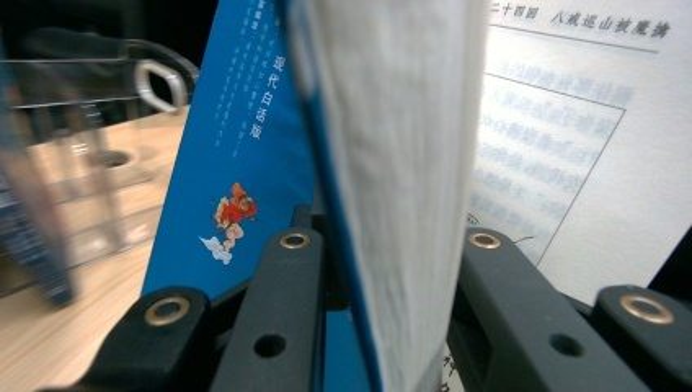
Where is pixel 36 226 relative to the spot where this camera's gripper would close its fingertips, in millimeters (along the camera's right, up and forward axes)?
(-197, -16, 101)

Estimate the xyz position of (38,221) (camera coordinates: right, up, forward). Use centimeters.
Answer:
(-19.5, -1.6, 22.3)

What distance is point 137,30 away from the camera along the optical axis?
49.97 inches

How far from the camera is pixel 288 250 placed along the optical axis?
76 millimetres

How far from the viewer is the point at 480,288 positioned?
0.210ft

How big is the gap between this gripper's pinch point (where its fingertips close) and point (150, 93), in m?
0.333

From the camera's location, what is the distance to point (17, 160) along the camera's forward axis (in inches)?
9.87

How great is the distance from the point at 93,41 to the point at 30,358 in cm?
198.0

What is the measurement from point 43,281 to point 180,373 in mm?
246

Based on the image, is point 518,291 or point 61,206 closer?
point 518,291

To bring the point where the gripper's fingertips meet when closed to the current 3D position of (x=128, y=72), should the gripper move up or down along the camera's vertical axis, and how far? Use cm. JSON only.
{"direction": "up", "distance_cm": 12.7}

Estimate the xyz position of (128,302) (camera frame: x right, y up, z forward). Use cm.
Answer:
(-16.0, -7.8, 25.8)

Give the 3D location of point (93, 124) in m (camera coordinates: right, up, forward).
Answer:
(-0.185, 0.052, 0.258)

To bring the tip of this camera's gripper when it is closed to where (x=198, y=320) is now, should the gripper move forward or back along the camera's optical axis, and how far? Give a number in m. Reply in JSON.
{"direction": "back", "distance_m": 0.053}

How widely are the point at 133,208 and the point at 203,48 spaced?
1272 millimetres

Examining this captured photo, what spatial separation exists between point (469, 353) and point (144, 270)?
29.2cm

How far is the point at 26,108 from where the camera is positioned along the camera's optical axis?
314mm

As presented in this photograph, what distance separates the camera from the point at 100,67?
34.1cm

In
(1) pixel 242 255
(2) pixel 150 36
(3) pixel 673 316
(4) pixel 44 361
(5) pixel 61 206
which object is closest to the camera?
(3) pixel 673 316

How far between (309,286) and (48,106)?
0.377 m

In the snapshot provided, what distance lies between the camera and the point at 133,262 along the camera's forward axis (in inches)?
11.51

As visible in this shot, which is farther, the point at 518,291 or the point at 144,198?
the point at 144,198

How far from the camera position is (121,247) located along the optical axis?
302 millimetres

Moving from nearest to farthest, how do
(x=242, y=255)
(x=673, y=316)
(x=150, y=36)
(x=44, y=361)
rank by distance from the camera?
(x=673, y=316), (x=242, y=255), (x=44, y=361), (x=150, y=36)

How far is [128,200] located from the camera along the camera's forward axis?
1.193 ft

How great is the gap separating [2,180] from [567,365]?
266 mm
